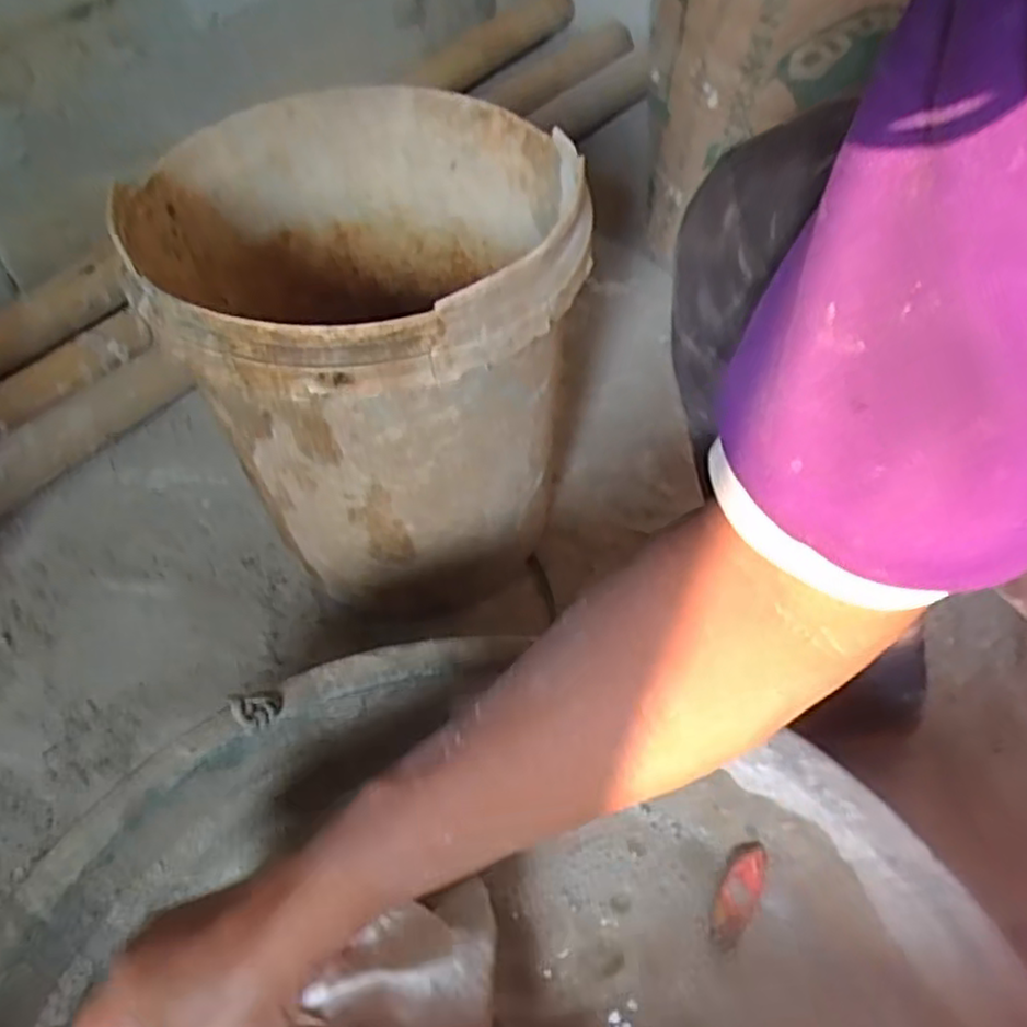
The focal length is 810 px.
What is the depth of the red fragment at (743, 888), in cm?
49.3
